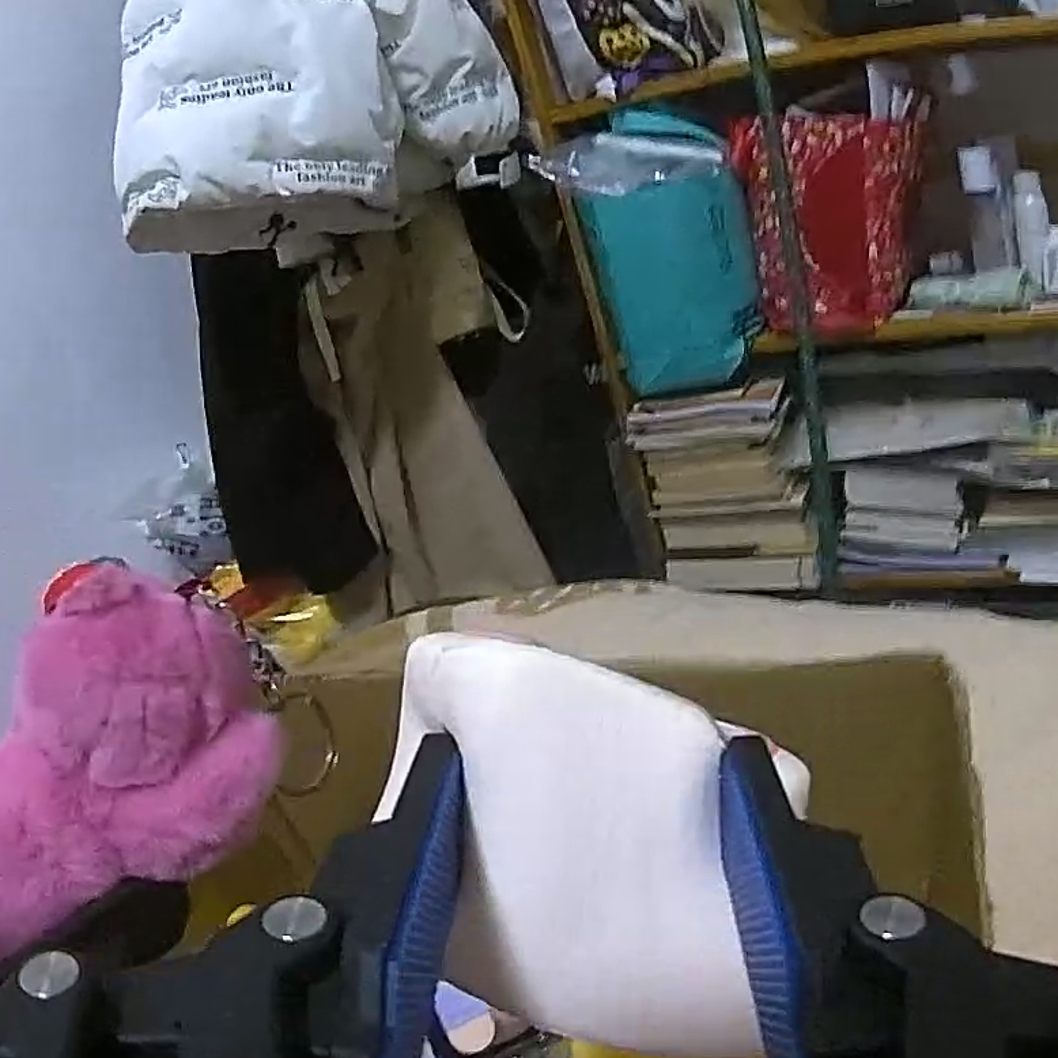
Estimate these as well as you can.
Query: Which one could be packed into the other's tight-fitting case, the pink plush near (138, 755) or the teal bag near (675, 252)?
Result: the pink plush
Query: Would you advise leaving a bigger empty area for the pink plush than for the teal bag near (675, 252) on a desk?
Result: no
